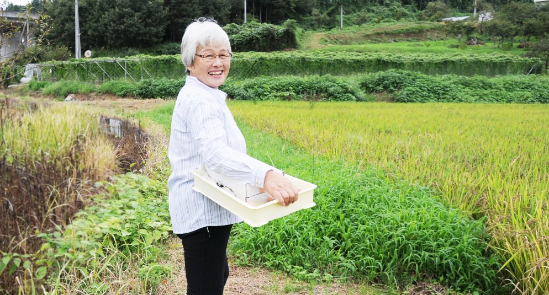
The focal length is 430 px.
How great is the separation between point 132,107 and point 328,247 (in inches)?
358

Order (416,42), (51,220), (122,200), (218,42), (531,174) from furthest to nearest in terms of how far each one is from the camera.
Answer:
(416,42), (531,174), (122,200), (51,220), (218,42)

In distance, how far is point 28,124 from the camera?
2.85 m

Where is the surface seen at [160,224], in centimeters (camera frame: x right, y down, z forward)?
(-82, 56, 310)

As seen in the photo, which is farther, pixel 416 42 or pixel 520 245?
pixel 416 42

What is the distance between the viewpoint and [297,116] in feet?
26.3

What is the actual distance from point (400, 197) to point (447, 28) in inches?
1417

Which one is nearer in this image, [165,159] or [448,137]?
[165,159]

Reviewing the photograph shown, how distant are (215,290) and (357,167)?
284cm

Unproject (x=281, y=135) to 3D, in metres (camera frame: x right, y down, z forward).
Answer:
(0.11, -0.18, 6.49)

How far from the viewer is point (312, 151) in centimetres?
529

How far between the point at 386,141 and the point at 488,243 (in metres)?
2.70

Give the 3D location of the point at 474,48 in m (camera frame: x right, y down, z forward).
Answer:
(14.45, -7.15, 31.12)

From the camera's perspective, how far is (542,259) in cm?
250

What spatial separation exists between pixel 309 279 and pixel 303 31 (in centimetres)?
3351

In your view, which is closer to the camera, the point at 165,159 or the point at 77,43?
the point at 165,159

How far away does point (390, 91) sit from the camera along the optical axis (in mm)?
15398

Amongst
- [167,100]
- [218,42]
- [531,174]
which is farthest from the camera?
[167,100]

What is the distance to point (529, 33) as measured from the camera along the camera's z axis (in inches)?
1250

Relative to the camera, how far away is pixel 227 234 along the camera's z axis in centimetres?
177

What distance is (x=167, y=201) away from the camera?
367 cm

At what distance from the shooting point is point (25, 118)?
2.86 metres

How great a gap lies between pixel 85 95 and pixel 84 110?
10609 mm
